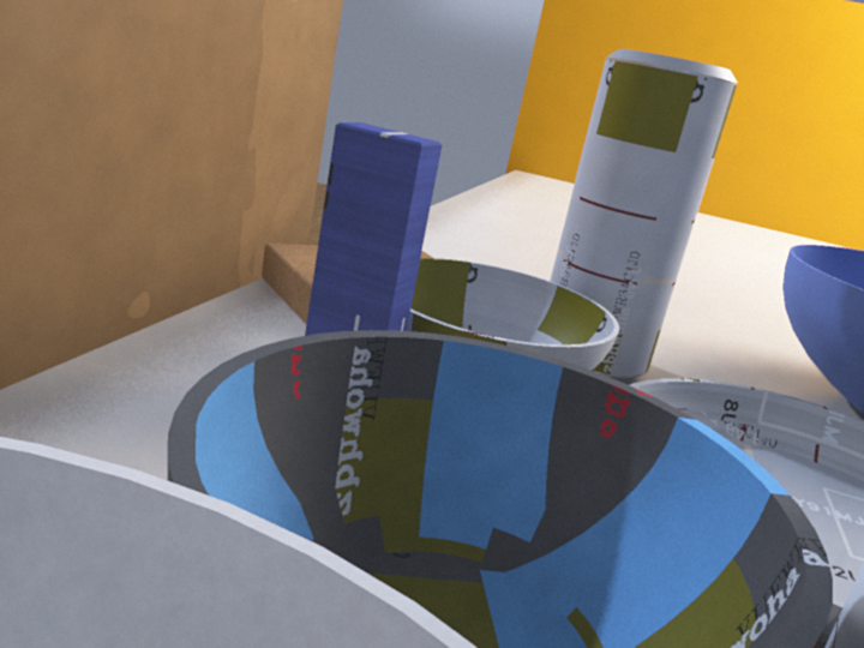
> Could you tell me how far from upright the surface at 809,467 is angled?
about 90°
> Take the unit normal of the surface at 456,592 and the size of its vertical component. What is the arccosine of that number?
about 0°
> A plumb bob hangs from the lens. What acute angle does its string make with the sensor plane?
about 19°
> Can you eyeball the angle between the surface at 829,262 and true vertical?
about 7°
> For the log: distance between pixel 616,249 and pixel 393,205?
about 12cm
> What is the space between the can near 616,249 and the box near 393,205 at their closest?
about 10cm
